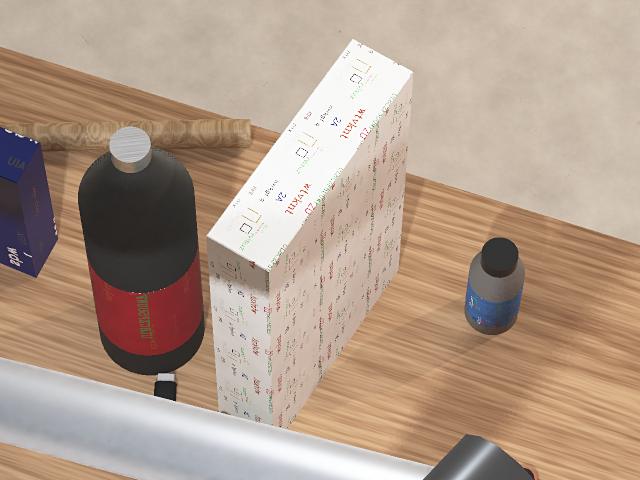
**Can the hand, opened 0.027 meters, get around the bottle at pixel <494, 287>? Answer in JSON.**
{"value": false}

**Depth to the bottle at pixel <494, 287>, please. (Unit: metres) Round it. Answer in JSON.**
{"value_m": 2.0}

